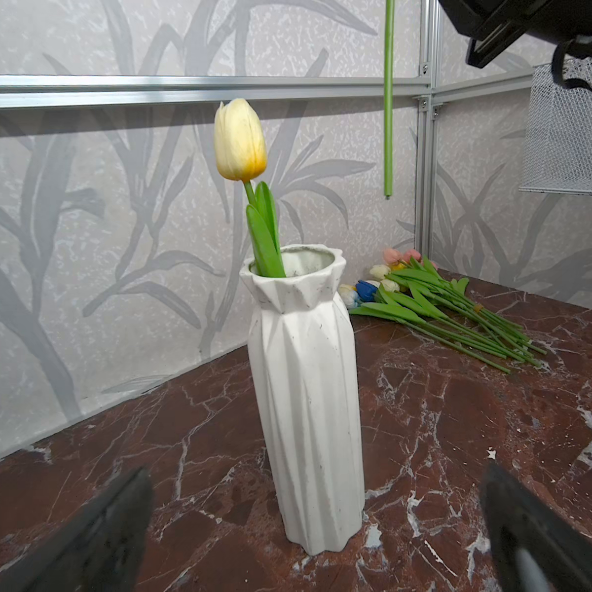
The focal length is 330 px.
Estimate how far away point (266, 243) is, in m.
0.202
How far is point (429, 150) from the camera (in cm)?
79.9
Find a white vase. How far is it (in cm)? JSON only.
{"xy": [302, 354], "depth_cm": 21.3}
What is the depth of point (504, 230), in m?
0.731
